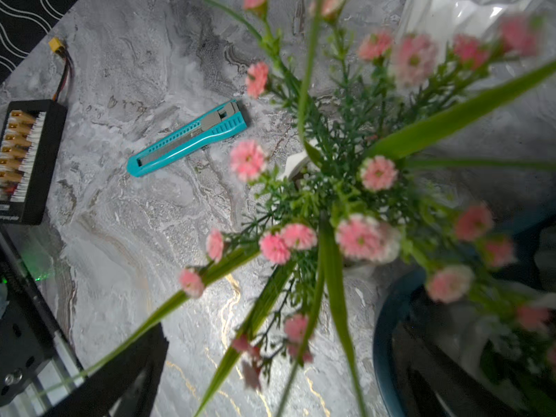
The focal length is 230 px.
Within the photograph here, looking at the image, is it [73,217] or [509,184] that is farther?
[73,217]

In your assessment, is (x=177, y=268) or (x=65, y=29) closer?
(x=177, y=268)

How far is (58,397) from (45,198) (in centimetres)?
19.5

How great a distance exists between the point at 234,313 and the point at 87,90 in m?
0.314

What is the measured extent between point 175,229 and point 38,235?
16.9cm

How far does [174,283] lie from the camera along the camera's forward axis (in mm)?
233

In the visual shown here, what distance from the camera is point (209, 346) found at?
21.7cm

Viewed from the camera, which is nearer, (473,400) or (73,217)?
(473,400)

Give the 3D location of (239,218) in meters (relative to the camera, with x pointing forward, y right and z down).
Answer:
(0.233, -0.038, 0.009)

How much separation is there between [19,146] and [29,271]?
137 mm

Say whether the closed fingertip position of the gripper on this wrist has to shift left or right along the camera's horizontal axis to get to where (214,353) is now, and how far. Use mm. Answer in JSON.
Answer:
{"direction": "left", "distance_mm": 61}

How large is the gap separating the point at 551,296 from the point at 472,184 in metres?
0.112

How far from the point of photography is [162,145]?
0.828ft

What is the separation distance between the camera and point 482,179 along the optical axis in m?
0.201

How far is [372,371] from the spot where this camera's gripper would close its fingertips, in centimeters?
14.3

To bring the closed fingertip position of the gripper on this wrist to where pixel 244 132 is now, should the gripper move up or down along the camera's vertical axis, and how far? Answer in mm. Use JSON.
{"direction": "up", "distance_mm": 125}

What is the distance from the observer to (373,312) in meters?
0.198

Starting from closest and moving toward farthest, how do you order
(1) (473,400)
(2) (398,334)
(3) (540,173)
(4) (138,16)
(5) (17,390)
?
(1) (473,400), (2) (398,334), (3) (540,173), (5) (17,390), (4) (138,16)

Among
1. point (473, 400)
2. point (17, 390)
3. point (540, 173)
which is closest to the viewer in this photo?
point (473, 400)

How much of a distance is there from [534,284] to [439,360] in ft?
0.611

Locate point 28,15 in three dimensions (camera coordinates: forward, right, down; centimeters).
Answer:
(33.9, -35.7, -25.9)

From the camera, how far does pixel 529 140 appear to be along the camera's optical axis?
0.657ft

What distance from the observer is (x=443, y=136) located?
0.073 meters

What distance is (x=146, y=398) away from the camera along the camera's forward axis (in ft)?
0.273

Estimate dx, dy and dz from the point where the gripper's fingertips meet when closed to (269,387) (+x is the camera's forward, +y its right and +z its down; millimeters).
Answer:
(106, -10, 94)

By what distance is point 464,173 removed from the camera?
0.205 meters

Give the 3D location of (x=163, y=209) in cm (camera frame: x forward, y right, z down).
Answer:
(25.0, -12.0, 0.1)
